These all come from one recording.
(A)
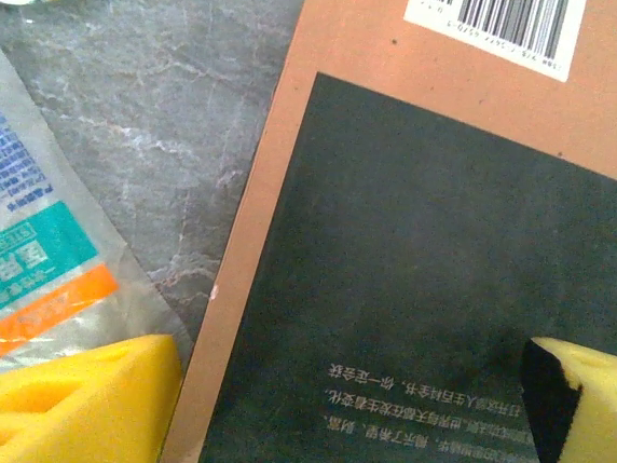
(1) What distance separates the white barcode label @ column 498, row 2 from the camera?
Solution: 0.104 m
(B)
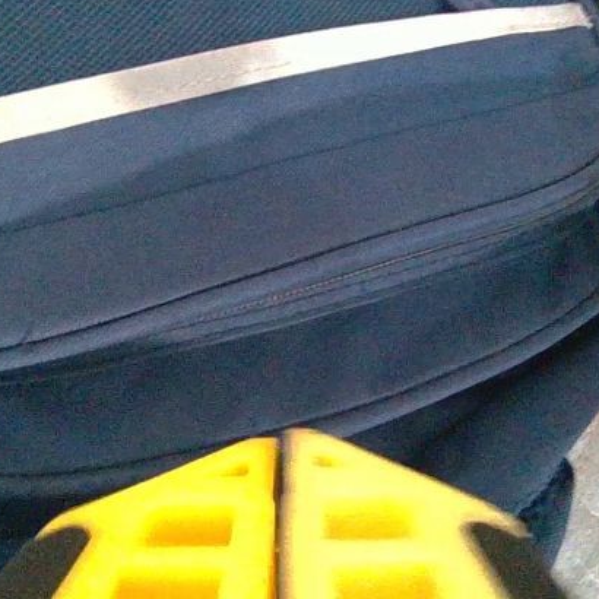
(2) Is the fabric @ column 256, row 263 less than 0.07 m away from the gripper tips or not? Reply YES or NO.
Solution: YES
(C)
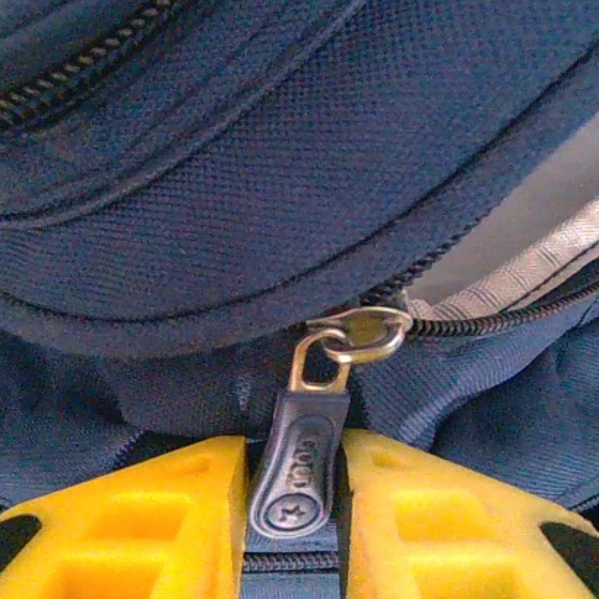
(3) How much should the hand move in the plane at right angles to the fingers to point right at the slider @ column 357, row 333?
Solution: 0.010 m right, 0.026 m up
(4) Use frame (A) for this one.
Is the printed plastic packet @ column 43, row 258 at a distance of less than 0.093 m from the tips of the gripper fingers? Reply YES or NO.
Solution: YES
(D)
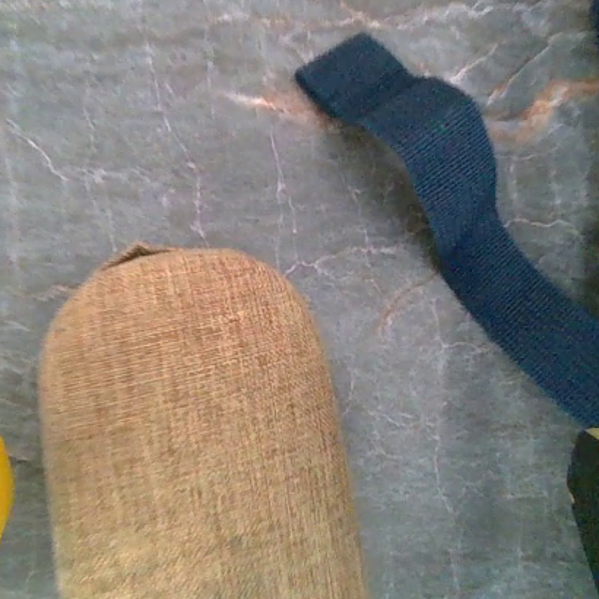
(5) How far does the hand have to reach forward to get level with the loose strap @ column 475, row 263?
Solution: 0.075 m
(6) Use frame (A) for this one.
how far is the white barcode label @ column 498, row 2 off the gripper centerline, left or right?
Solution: 0.037 m right
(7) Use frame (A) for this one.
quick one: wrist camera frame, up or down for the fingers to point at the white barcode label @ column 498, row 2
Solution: Up
